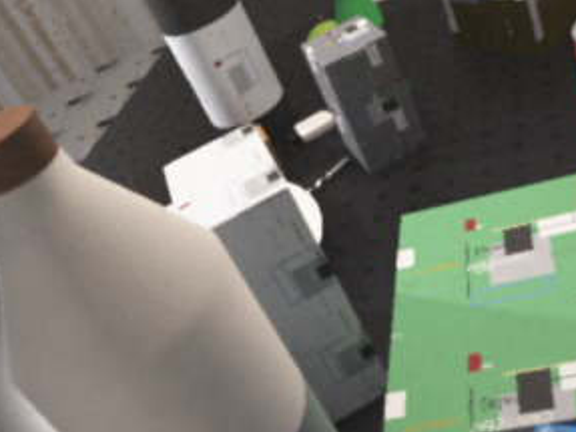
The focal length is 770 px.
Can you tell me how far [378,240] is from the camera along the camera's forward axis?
652 millimetres

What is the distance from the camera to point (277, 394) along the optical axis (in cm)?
30.6

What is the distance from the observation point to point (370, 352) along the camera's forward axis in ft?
1.63

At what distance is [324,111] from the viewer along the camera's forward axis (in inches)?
34.75

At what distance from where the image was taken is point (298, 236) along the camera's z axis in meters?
0.44

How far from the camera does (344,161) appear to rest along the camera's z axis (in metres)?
0.77

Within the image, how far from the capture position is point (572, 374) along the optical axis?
1.421 feet
